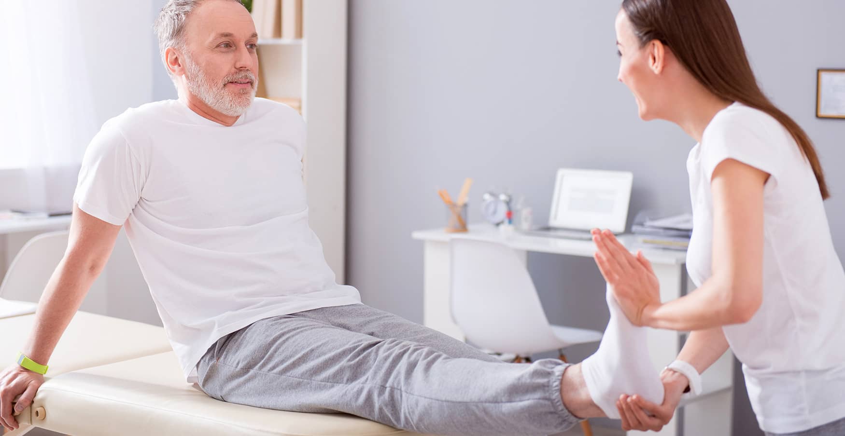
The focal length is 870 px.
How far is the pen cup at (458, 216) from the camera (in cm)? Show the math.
Opposite edges: (454, 203), (454, 232)
True size ≈ 10.9 cm
Size in the image = 232 − 203 = 29 px
Distance = focal length × true size / size in the image = 870 × 10.9 / 29 = 327.0 cm
